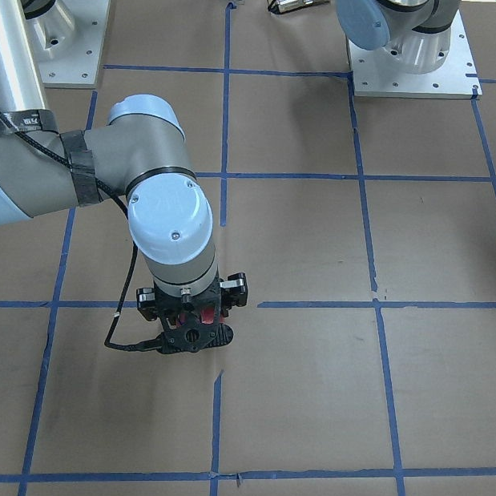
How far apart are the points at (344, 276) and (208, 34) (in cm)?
58.9
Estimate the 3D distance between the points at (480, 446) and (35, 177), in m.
0.666
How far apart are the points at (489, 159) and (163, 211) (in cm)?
71.9
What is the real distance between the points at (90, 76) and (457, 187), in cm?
70.6
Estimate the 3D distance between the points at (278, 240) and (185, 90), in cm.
35.8
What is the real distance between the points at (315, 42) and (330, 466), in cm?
80.0
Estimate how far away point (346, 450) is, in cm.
75.7
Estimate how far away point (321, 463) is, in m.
0.746
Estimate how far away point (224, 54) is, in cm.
110.9
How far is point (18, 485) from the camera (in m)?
0.717
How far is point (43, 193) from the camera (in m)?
0.554
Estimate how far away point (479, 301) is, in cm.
87.3
